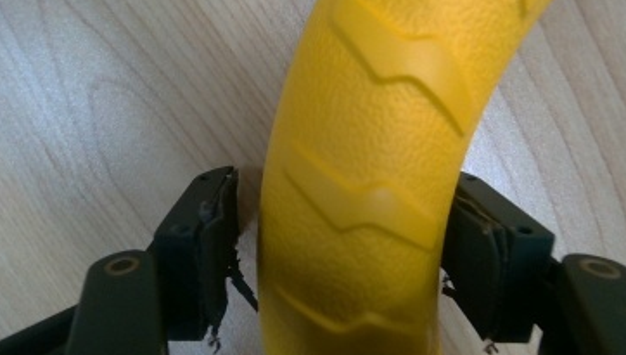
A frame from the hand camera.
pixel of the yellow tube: (367, 165)
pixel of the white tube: Not in this picture
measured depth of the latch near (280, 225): Latch not found
